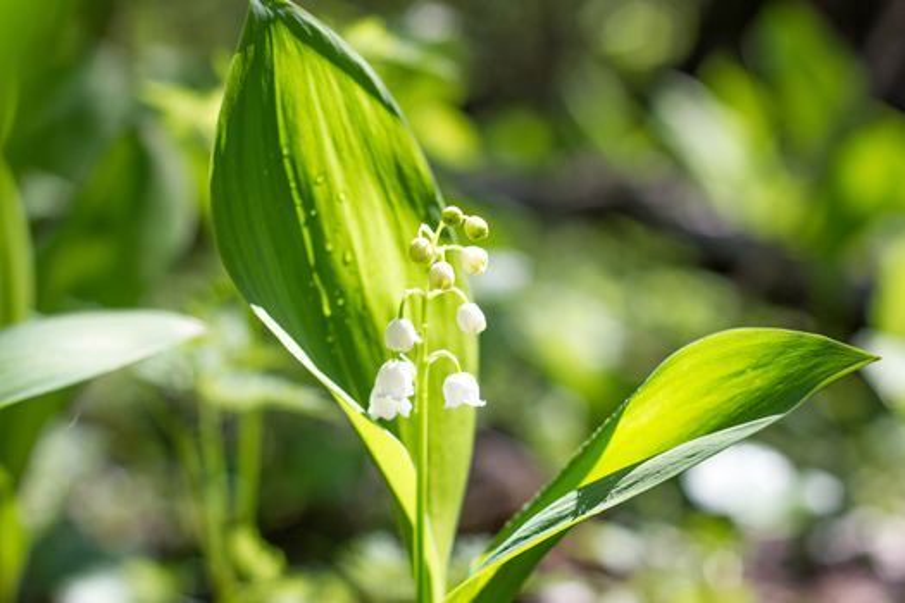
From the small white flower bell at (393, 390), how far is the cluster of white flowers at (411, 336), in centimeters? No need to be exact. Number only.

1

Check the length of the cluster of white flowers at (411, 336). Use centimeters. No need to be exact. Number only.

3

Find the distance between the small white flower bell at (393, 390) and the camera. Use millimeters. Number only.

261

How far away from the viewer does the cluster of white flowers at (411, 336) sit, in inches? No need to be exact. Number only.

10

